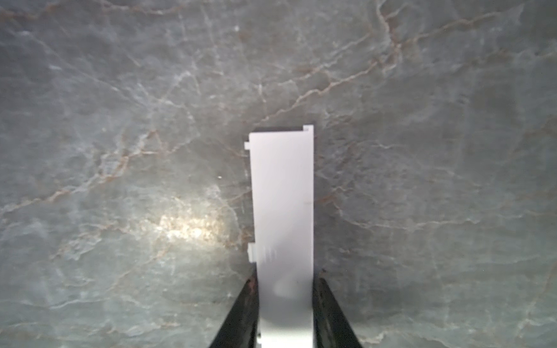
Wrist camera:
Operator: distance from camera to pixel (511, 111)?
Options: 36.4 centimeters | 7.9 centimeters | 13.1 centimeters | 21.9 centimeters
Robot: 7.9 centimeters
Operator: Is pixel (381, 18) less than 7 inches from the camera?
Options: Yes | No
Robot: Yes
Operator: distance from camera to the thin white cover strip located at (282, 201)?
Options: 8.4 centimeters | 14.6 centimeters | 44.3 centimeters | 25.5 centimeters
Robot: 8.4 centimeters
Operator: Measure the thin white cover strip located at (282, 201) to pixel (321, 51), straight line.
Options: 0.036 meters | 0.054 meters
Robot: 0.054 meters
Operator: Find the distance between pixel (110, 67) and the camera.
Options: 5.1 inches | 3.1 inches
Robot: 3.1 inches
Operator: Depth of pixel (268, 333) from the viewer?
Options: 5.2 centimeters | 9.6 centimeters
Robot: 9.6 centimeters
